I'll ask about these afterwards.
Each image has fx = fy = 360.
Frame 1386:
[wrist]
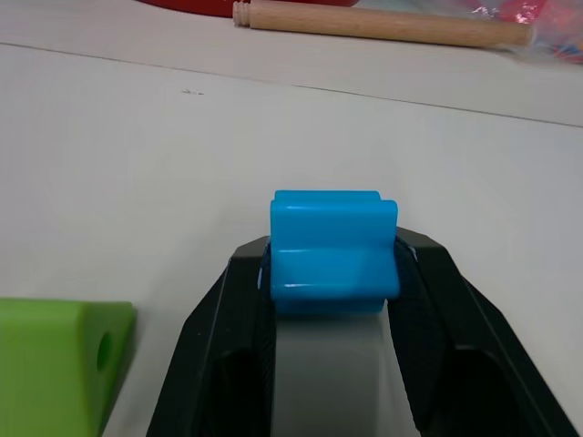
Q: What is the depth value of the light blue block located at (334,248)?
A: ~8.5 cm
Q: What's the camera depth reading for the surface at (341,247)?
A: ~8.5 cm
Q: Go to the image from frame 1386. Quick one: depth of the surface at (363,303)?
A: ~8.3 cm
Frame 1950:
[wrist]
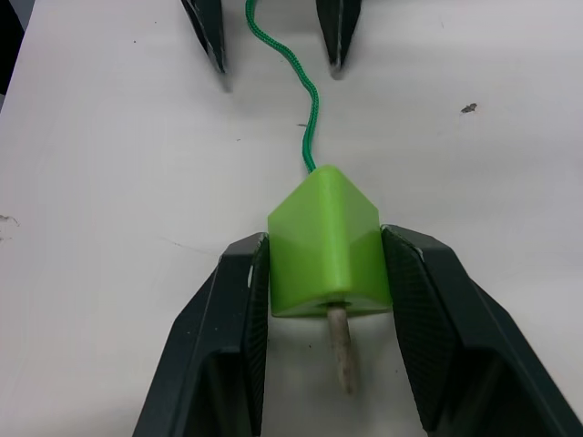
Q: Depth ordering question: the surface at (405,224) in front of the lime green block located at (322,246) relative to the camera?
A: no
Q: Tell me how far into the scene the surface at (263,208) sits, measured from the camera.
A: ~11.0 cm
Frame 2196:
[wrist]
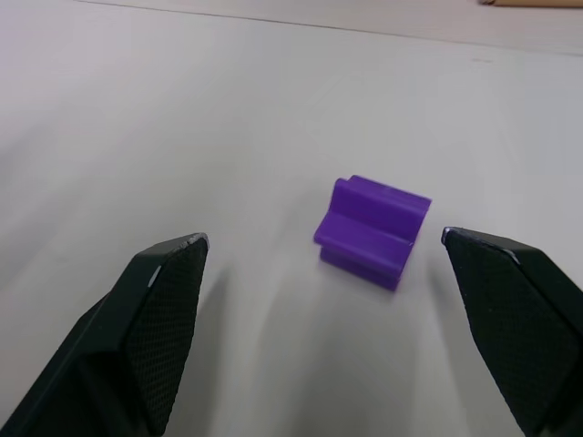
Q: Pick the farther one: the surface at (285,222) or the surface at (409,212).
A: the surface at (285,222)
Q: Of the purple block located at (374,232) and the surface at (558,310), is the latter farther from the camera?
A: no
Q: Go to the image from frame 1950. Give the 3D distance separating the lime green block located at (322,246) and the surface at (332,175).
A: ~1.8 cm
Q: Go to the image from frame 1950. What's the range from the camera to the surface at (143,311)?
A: ~9.5 cm
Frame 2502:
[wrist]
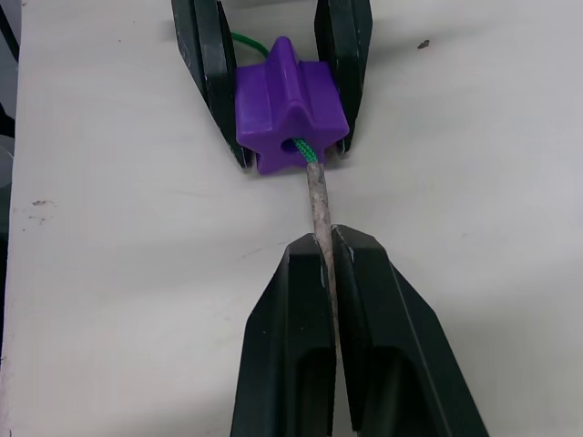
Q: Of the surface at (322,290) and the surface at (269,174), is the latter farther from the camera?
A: yes
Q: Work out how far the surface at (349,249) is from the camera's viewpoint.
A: ~7.8 cm
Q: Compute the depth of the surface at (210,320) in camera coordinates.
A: ~10.4 cm
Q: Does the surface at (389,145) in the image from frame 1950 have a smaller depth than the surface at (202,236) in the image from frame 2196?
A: no
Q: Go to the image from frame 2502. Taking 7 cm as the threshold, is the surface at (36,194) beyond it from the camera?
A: yes
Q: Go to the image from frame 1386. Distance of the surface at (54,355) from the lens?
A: ~6.5 cm
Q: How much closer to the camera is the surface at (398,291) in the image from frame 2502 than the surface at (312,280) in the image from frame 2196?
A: 5.6 cm
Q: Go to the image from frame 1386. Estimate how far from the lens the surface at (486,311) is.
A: ~6.3 cm
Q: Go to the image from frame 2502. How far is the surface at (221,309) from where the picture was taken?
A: ~10.5 cm
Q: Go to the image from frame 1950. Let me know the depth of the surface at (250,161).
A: ~11.8 cm
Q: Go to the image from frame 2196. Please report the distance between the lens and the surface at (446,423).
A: ~9.2 cm
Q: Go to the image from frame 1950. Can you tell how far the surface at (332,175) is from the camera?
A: ~8.7 cm
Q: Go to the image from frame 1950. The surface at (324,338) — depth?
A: ~9.2 cm
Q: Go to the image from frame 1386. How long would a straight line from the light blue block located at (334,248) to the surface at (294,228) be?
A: ~1.1 cm
